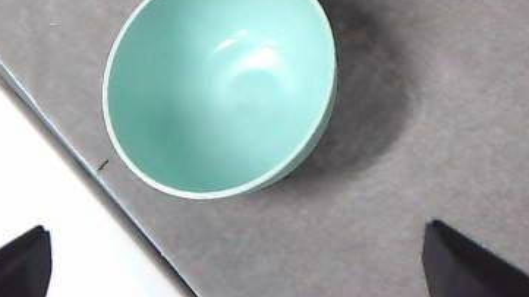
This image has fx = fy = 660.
1. How far do I shift left or right to line up with the pale teal ceramic bowl at (x=220, y=84) in millimeters?
10 millimetres to the left
2. Would the hand remain short of the pale teal ceramic bowl at (x=220, y=84) following a 300 millimetres forward move along its axis? (Y/N)
N
